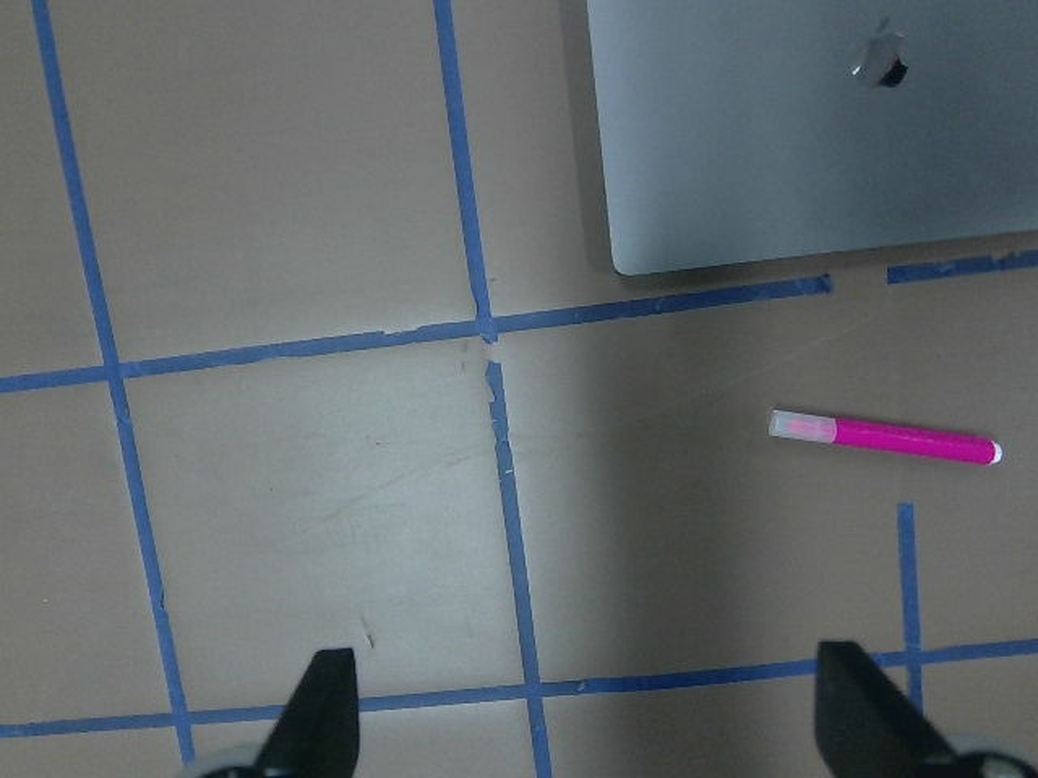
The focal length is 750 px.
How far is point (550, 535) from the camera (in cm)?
47.7
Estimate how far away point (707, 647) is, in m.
0.481
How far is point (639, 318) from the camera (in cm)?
45.3
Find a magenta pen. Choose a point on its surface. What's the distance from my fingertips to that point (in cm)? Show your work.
Where the fingertips would meet: pixel (581, 660), depth: about 16.0 cm
Magenta pen: pixel (855, 433), depth: about 44.5 cm
Ahead = object depth - fingertip depth = 44.5 - 16.0 = 28.5 cm
Right of the fingertips: about 18.3 cm
Down from the fingertips: about -3.1 cm
Straight-line distance = sqrt(ahead^2 + right^2 + down^2) = sqrt(28.5^2 + 18.3^2 + (-3.1)^2) = 34.0 cm
